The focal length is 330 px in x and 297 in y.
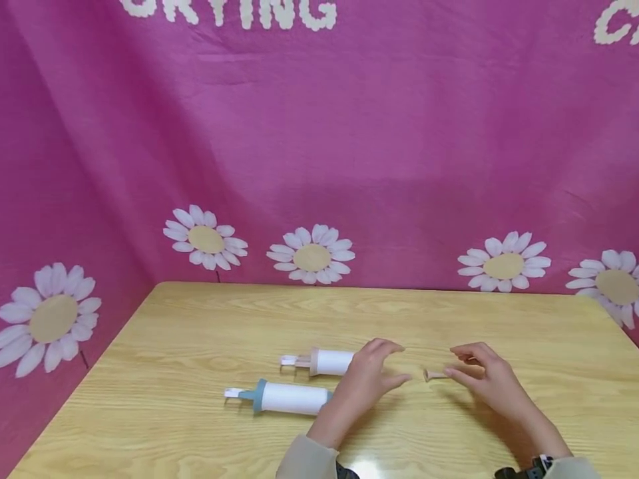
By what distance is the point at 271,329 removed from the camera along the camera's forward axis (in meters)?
0.665

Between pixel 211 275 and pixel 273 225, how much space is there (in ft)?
0.777

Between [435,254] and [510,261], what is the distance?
0.149 m

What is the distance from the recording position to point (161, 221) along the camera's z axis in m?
0.684

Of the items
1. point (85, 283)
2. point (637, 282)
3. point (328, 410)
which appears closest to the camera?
point (328, 410)

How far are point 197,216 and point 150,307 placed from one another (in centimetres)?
25.1

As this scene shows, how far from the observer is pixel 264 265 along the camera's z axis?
0.733 meters

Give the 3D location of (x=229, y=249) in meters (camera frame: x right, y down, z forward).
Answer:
(-0.191, 0.023, 0.707)

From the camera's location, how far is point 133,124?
1.717 feet

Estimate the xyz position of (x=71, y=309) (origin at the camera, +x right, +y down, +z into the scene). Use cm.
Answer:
(-37.9, 12.0, 51.3)

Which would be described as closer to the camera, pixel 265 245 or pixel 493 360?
pixel 493 360

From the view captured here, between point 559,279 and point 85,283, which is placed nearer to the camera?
point 85,283

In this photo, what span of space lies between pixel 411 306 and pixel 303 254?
0.260 m

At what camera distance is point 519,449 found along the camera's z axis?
46.4cm

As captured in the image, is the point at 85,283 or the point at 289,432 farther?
the point at 85,283

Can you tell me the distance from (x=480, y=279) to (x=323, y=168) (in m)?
0.443

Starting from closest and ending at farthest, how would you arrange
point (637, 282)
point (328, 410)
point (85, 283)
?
point (328, 410)
point (85, 283)
point (637, 282)

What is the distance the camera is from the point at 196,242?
0.714 m

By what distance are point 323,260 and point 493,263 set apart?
0.352 m

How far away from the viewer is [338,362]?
55.6cm

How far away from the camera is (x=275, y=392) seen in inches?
20.11

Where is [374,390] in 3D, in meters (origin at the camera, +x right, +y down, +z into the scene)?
(0.075, 0.227, 0.449)

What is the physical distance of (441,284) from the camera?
743mm
